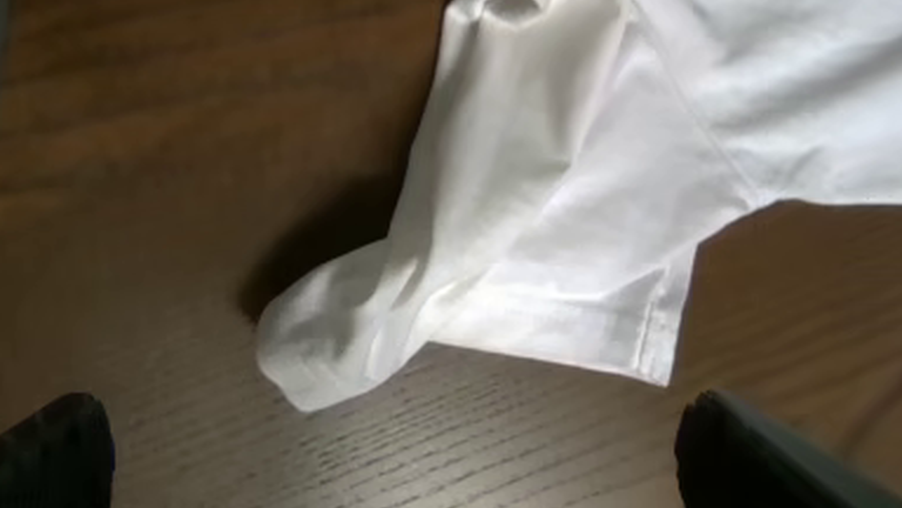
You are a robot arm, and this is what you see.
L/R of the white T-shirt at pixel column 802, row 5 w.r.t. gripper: right
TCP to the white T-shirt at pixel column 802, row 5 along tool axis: 21 cm
